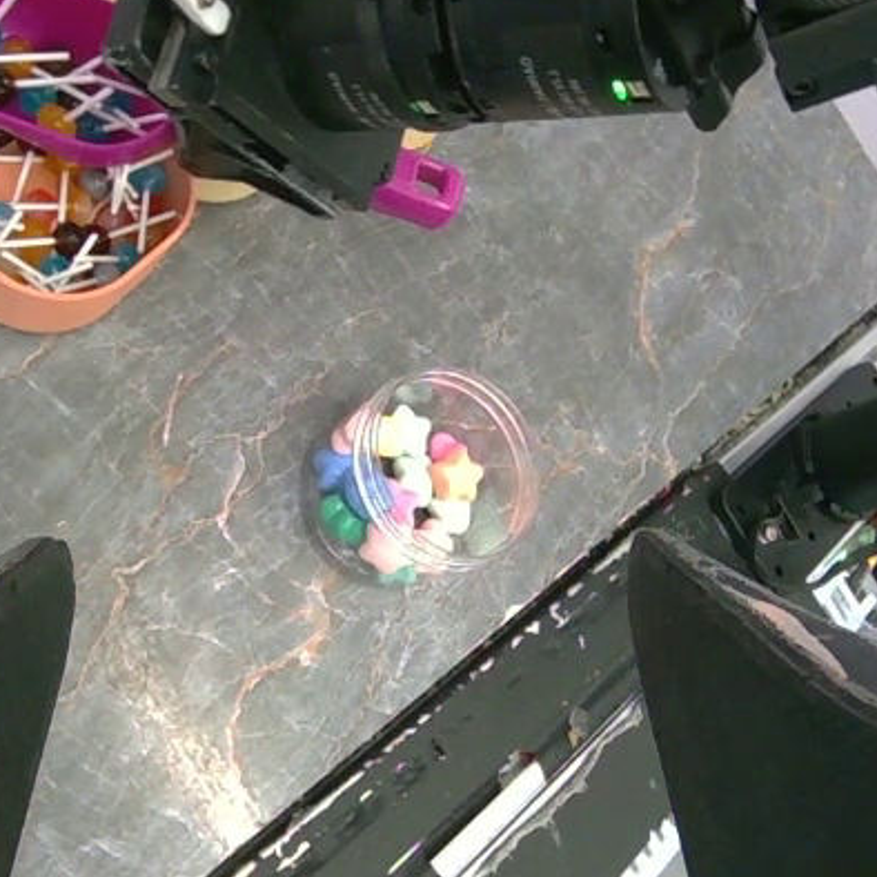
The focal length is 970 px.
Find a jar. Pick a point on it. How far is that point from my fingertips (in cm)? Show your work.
Where the fingertips would meet: at (345, 555), depth ≈ 14.9 cm
Jar: at (417, 475), depth ≈ 42.5 cm
Forward = object depth − fingertip depth = 42.5 − 14.9 = 27.6 cm
Right of the fingertips ≈ 2.8 cm
Down from the fingertips ≈ -0.1 cm
Straight-line distance = √(forward² + right² + down²) = √(27.6² + 2.8² + (-0.1)²) = 27.7 cm
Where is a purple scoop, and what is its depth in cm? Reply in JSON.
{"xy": [56, 14], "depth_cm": 35.9}
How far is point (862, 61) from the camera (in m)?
0.191
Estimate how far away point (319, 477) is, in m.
0.412
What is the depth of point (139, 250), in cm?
39.0
